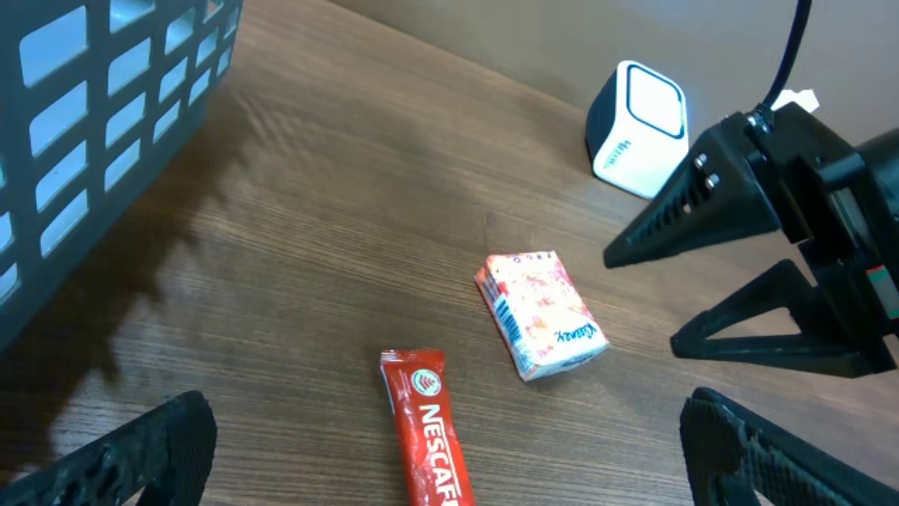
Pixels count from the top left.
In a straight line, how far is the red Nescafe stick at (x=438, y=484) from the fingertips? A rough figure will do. Approximately 11 cm.
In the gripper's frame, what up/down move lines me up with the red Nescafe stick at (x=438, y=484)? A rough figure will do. 10 cm down.
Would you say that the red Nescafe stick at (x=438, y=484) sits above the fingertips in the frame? No.
